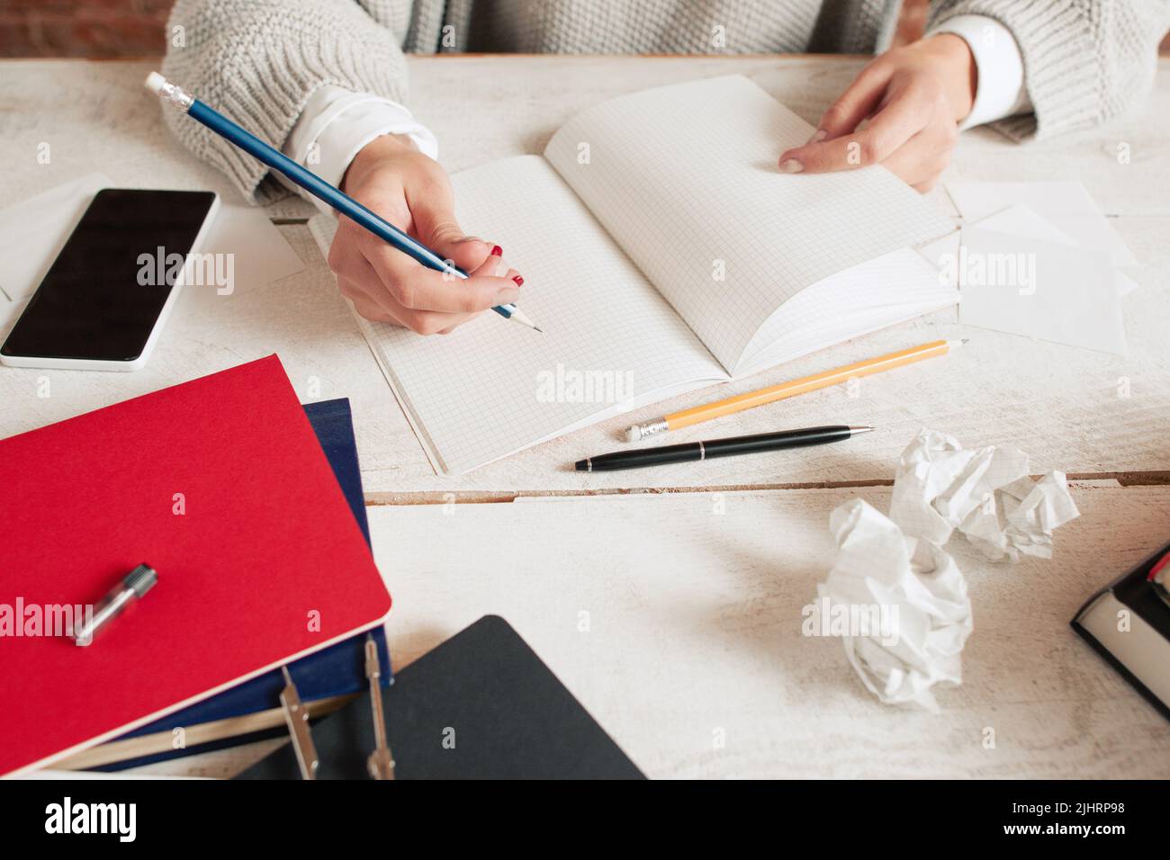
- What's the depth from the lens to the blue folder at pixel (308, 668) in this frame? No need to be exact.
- 36 cm
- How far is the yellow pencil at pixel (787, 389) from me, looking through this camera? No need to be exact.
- 46 cm
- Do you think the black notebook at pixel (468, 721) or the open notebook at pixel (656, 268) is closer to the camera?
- the black notebook
